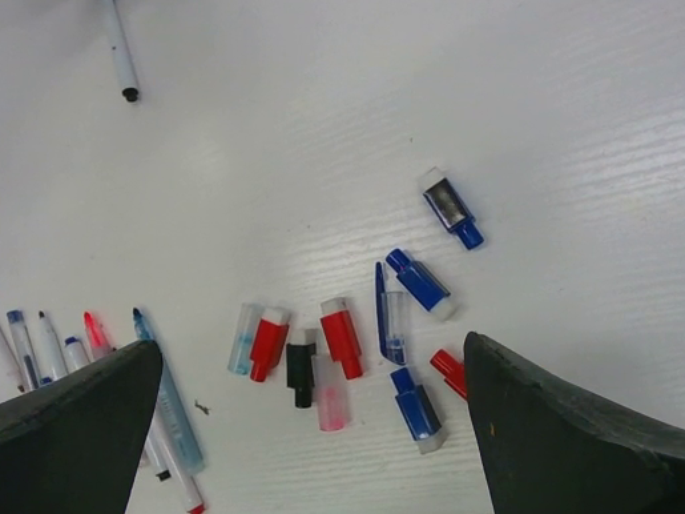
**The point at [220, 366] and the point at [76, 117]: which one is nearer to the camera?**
point at [220, 366]

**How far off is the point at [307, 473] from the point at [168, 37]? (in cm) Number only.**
26.5

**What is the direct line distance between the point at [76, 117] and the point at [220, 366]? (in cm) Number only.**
19.5

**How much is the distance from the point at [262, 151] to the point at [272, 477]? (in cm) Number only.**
17.9

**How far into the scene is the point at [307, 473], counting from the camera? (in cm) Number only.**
27.4

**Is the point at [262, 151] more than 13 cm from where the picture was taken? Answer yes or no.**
Yes

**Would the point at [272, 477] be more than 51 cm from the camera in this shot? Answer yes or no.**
No

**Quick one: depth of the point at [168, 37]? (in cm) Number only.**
31.8

